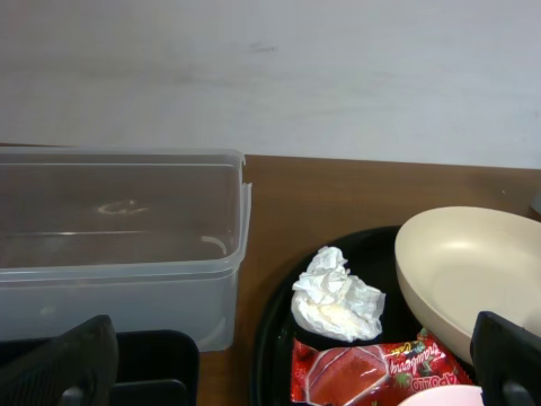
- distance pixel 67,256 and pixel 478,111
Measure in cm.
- roughly 61.6 centimetres
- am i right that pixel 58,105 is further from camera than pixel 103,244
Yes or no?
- yes
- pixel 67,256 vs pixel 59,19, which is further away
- pixel 59,19
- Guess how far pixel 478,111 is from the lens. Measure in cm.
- roughly 57.6 centimetres
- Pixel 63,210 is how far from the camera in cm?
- roughly 40.1 centimetres
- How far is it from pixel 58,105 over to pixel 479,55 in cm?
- roughly 66.9 centimetres
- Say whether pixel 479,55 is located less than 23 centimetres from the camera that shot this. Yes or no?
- no
